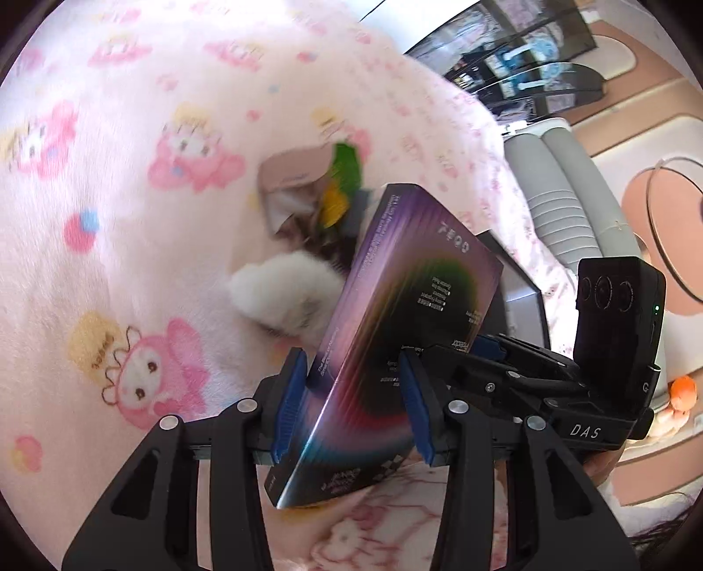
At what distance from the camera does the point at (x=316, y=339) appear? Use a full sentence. The point at (x=316, y=339) appears at a camera distance of 6.7 in.
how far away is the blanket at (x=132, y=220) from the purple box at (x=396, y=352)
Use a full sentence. Between the purple box at (x=396, y=352) and the blanket at (x=132, y=220), the distance is 6.1 in.
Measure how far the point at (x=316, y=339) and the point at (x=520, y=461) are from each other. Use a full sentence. The actual distance between the point at (x=316, y=339) and the point at (x=520, y=461) is close to 5.4 in.
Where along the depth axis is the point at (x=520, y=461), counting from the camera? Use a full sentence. Relative to the camera, the point at (x=520, y=461) sits at a depth of 2.1 in.
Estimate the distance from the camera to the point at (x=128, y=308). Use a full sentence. By my estimate, the point at (x=128, y=308) is 4.0 in from the camera.
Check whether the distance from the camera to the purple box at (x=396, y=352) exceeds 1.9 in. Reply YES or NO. YES.
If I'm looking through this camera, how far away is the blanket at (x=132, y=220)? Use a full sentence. The blanket at (x=132, y=220) lies at roughly 4.4 in from the camera.
